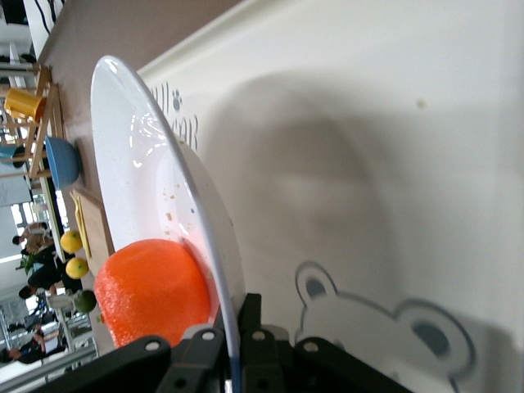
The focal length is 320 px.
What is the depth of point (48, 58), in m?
0.810
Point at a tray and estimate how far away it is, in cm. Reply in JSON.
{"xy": [368, 163], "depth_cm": 14.5}
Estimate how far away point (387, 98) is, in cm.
13.2
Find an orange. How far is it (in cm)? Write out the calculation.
Location: (151, 291)
Endpoints: (103, 316), (202, 272)
Apparent span = sqrt((202 - 103)^2 + (316 - 272)^2) = 108 px
Actual span ≈ 5.9 cm
Depth = focal length * actual span / apparent span = 320 * 5.9 / 108 = 17.5 cm
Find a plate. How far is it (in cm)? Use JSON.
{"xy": [156, 180], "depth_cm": 22.1}
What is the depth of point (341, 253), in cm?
16.8
